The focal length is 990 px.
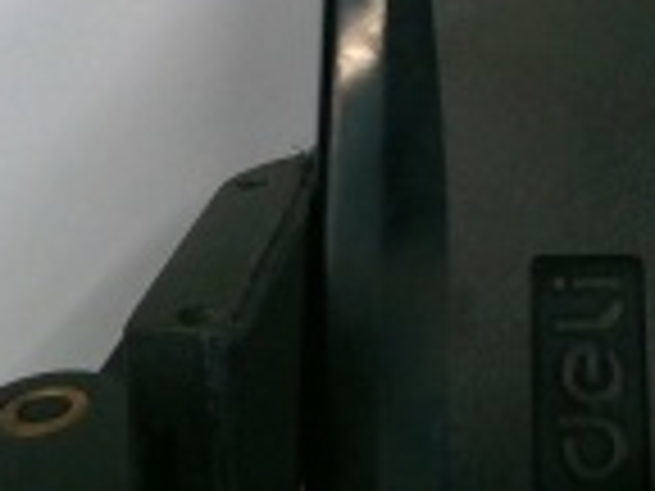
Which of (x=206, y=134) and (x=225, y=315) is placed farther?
(x=206, y=134)

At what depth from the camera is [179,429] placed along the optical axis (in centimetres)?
6.8

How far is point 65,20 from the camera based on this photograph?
136mm

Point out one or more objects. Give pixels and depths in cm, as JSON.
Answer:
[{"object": "black eraser block", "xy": [579, 215], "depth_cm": 7.8}]

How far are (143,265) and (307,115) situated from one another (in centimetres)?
2.8

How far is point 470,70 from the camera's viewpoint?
8.1cm

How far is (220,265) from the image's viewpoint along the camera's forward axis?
0.247 feet

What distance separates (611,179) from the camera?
0.255ft

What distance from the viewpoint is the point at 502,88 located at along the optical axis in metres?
0.080

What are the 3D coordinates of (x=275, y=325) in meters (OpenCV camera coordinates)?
(-0.003, 0.006, 0.075)

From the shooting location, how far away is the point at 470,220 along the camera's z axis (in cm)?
7.9

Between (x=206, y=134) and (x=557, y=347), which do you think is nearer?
(x=557, y=347)

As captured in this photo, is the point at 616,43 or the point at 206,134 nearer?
the point at 616,43

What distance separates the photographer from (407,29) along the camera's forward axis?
8.2 centimetres

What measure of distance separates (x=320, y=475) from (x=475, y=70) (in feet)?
0.114

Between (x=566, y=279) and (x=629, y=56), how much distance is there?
0.019 m

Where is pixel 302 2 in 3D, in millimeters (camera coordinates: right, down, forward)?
(-3, -33, 132)
